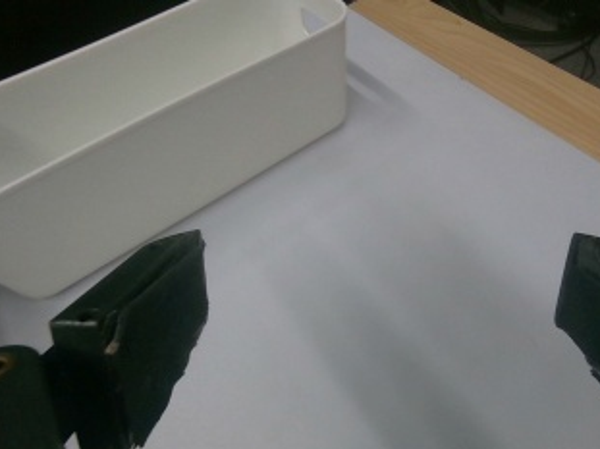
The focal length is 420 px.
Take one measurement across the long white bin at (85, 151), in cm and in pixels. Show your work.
True size ≈ 12.6 cm
Edges: (102, 40), (177, 218)
Size in pixels = √((177 − 102)² + (218 − 40)²) = 193 px
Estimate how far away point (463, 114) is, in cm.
34.6
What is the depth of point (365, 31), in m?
0.423
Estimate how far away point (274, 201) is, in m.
0.310
